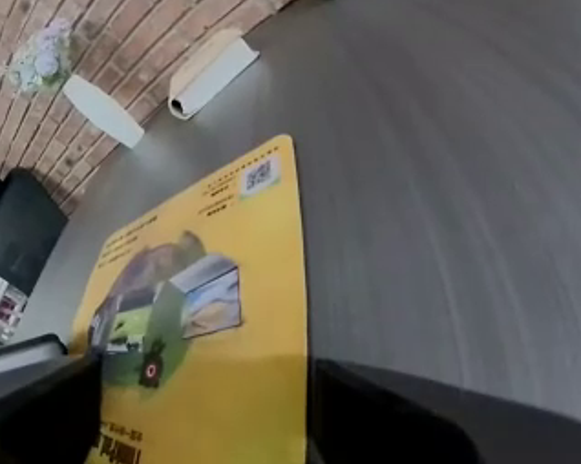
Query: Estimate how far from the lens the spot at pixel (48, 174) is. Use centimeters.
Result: Roughly 74.5 cm.
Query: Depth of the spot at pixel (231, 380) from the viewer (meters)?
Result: The depth is 0.120 m.
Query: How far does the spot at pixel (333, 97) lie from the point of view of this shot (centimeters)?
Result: Approximately 20.5 cm.
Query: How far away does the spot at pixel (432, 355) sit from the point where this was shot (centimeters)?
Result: Around 9.1 cm.
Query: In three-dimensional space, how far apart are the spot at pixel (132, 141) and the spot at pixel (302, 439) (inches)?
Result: I'd say 25.5 in.
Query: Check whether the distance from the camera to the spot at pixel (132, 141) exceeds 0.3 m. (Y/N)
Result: Y.
